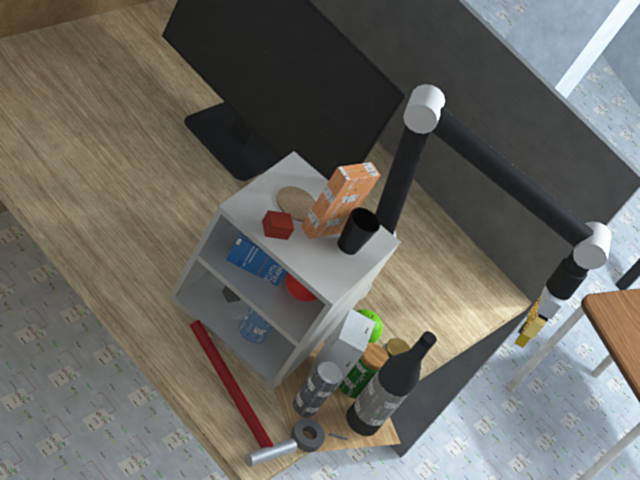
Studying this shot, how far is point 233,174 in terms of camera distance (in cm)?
294.0

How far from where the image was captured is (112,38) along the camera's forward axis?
3.086 metres

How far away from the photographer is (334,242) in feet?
8.207

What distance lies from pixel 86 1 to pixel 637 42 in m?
3.079

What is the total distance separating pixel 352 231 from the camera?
2446 mm

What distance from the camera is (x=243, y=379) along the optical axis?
2.566 meters

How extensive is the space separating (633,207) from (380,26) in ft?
6.927

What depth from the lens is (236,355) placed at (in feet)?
8.508

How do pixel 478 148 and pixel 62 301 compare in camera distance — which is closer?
pixel 478 148

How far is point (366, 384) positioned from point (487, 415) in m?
1.320

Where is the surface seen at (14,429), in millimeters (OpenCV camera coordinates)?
(-757, 469, 3123)

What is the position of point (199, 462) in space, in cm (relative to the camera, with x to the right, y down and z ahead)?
(-31.5, 58.1, 329.1)

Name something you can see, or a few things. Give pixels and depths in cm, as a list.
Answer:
- cup (358, 230): 243.6 cm
- jar (364, 370): 258.7 cm

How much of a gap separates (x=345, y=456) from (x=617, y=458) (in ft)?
3.221

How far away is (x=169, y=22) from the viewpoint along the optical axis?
302.1 cm

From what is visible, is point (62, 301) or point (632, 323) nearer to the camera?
point (62, 301)

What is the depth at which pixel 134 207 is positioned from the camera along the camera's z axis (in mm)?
2749

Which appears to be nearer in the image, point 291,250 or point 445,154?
point 291,250
